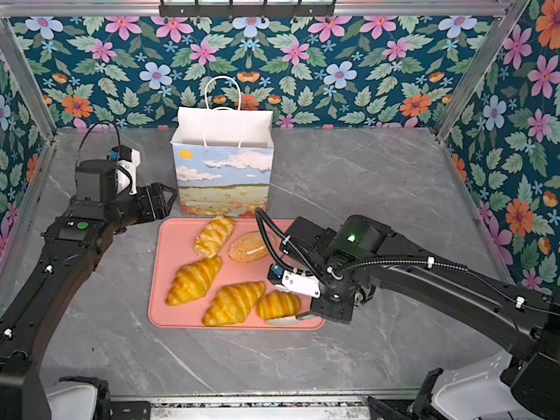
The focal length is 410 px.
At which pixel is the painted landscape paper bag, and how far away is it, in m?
(224, 156), 0.855 m
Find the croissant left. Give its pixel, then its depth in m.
(192, 281), 0.885 m
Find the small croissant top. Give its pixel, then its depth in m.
(218, 229), 0.972 m
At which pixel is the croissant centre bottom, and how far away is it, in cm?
(233, 303), 85.5 cm
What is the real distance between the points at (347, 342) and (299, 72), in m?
0.68
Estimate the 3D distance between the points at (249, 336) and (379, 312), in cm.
28.8
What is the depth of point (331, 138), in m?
1.23
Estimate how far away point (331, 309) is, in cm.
67.1
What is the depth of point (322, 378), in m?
0.81
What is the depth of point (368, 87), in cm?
115.8
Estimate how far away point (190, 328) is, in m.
0.87
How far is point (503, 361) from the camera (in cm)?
52.2
